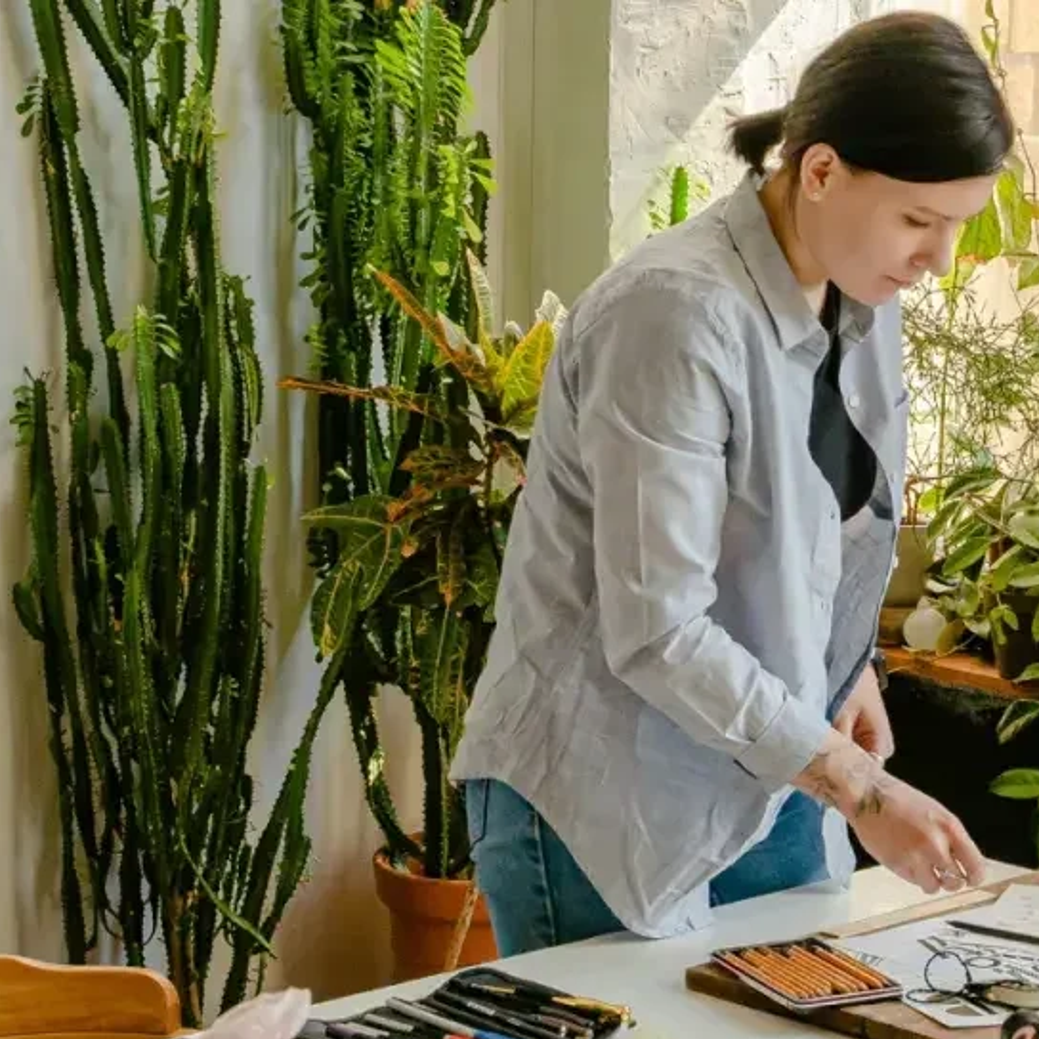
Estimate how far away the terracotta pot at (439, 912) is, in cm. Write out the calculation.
Opposite edges: (380, 849), (406, 981)
True span ≈ 20.0 cm
Span in the image = √((406 − 380)² + (981 − 849)²) = 135 px
Focal length ≈ 2190 px
Depth = focal length × true span ÷ span in the image = 2190 × 20.0 ÷ 135 = 324.4 cm
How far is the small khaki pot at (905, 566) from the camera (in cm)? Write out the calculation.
Opposite edges: (919, 524), (902, 608)
True span ≈ 13.3 cm
Span in the image = √((919 − 902)² + (608 − 524)²) = 86 px
Depth = focal length × true span ÷ span in the image = 2190 × 13.3 ÷ 86 = 338.7 cm
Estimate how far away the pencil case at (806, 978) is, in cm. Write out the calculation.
Opposite edges: (711, 959), (901, 994)
True span ≈ 16.0 cm
Span in the image = √((901 − 711)² + (994 − 959)²) = 193 px
Depth = focal length × true span ÷ span in the image = 2190 × 16.0 ÷ 193 = 181.6 cm
